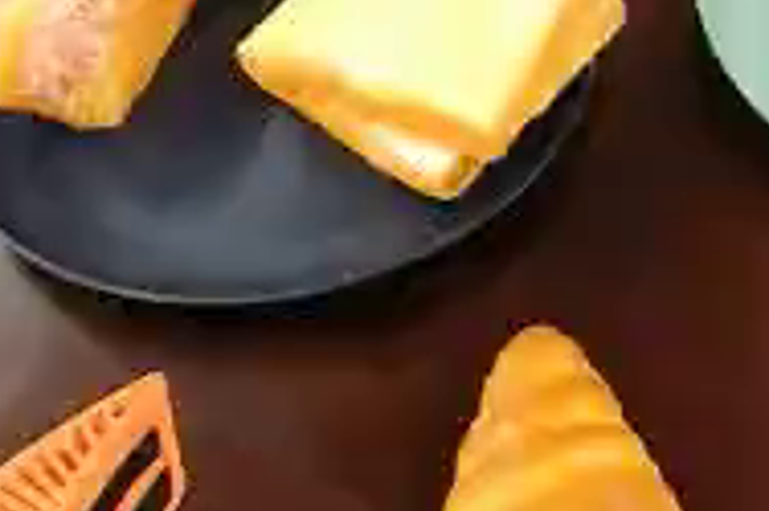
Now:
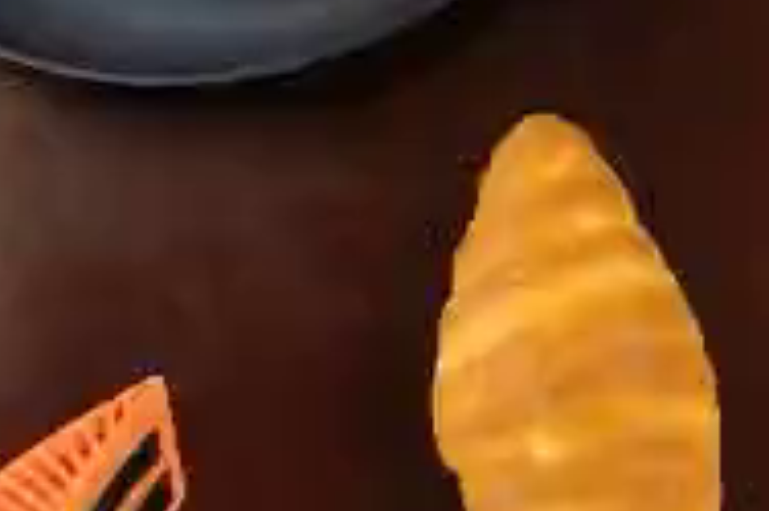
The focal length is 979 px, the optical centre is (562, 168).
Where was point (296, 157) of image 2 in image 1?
[318, 374]
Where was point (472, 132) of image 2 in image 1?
[476, 352]
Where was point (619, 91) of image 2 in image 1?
[607, 320]
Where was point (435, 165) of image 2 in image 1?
[442, 387]
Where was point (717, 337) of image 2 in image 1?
out of view
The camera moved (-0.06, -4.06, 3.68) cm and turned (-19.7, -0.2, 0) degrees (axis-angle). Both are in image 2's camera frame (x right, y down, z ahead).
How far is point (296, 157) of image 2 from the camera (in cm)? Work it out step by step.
Same point in image 1: (318, 374)
Lens distortion: small
Without the rotation = (318, 374) rotated by (19.7, 0.2, 0) degrees = (325, 34)
Parallax in y = 34 - 157 = -123 px
Pixels from centre = 34 - 168 = -134 px
Depth = (focal length * move down - pixels from centre * move ahead) / parallax = (979 * (-4.06) - (-134) * 3.68) / (-123) = (-3974.74 - (-493.12)) / (-123) = -3481.62 / (-123) = 28.3 cm
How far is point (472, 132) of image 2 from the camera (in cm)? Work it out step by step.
Same point in image 1: (476, 352)
Lens distortion: small
Without the rotation = (476, 352) rotated by (19.7, 0.2, 0) degrees = (480, 12)
Parallax in y = 12 - 132 = -120 px
Pixels from centre = 12 - 168 = -156 px
Depth = (focal length * move down - pixels from centre * move ahead) / parallax = (979 * (-4.06) - (-156) * 3.68) / (-120) = (-3974.74 - (-574.08)) / (-120) = -3400.66 / (-120) = 28.3 cm
